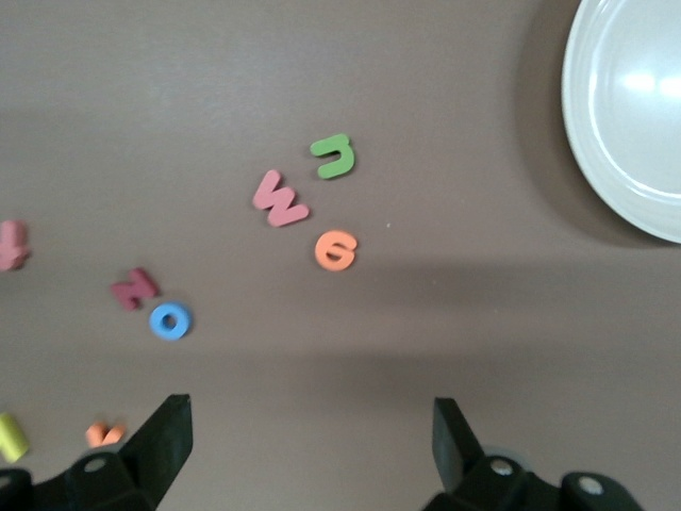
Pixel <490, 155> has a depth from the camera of 10.2 in.
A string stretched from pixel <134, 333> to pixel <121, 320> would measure 0.5 in.
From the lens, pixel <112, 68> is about 9.9 in away.
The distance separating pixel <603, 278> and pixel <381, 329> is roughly 6.0 in.
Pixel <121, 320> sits 11.1 in from the camera.
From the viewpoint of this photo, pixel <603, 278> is 10.8 in away.
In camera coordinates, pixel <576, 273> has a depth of 10.8 in.
